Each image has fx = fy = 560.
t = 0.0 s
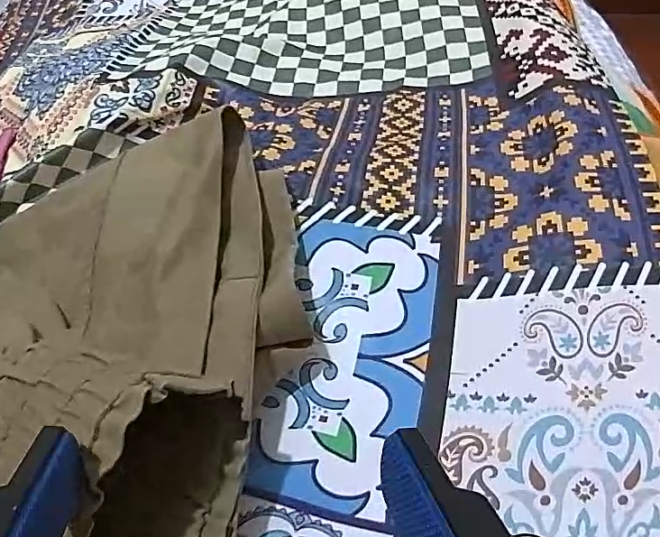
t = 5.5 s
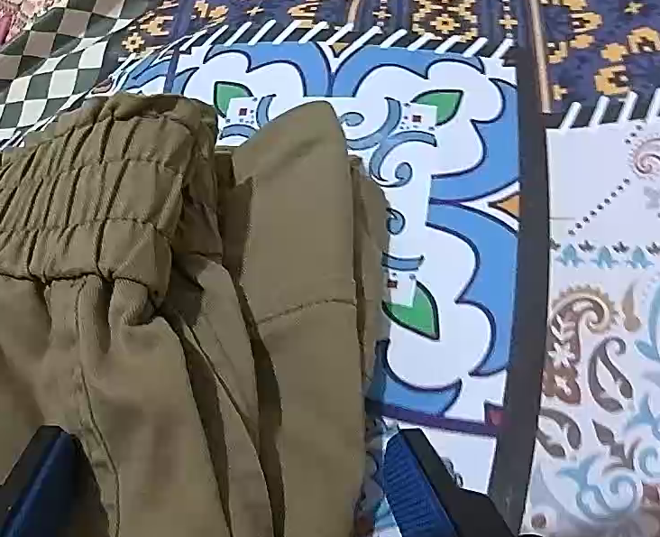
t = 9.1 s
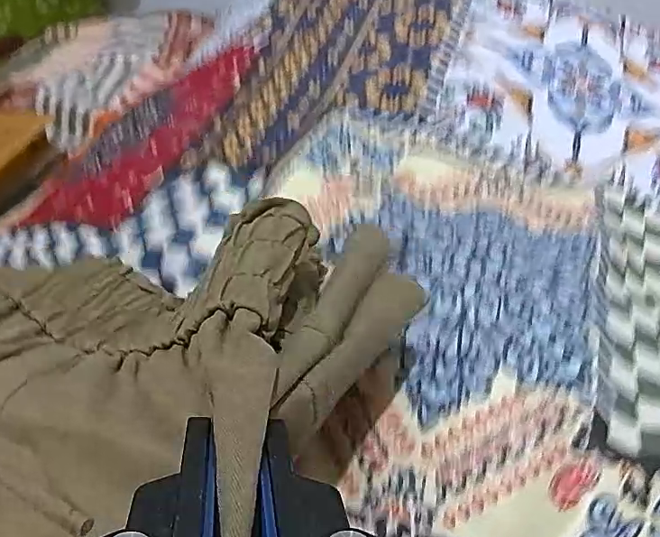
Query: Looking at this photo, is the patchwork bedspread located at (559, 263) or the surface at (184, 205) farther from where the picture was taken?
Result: The surface at (184, 205)
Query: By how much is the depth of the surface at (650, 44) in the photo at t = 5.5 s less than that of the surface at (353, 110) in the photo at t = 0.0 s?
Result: 0.168 m
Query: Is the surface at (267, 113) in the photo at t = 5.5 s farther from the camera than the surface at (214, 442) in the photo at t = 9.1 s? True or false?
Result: True
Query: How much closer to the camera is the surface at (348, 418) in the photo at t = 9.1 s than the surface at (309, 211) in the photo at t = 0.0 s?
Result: 0.066 m
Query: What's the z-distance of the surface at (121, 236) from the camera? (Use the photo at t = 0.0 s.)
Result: About 0.218 m
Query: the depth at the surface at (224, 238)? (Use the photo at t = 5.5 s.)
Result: About 0.149 m
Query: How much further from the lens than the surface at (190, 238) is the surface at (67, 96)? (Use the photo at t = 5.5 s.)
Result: About 0.094 m
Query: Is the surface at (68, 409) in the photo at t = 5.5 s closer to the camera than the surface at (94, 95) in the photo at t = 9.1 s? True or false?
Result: True
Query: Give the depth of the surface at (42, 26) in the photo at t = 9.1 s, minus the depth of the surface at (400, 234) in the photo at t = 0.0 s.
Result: 0.907 m
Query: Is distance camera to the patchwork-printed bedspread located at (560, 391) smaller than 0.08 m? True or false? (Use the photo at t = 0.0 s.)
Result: False
